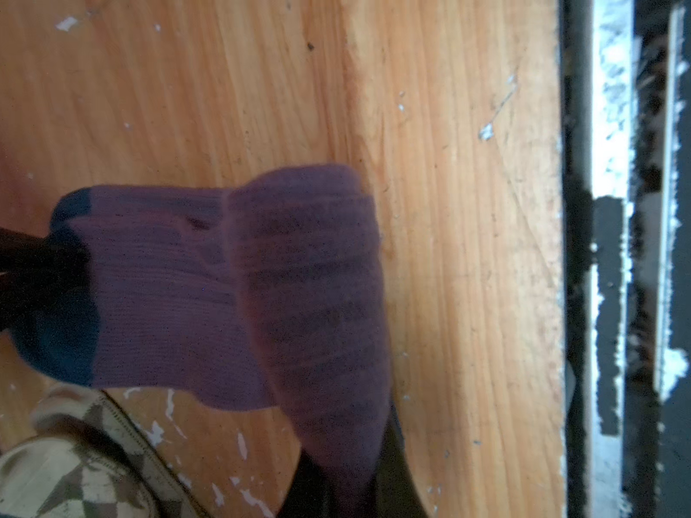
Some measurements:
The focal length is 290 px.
With point column 674, row 17 as zero, what's the depth of point column 52, row 241? Answer: ~6.1 cm
Where along the depth axis is point column 148, row 85, counting from the camera? Answer: ~11.7 cm
What's the distance between point column 641, row 423 and point column 559, row 218? Answer: ~7.1 cm
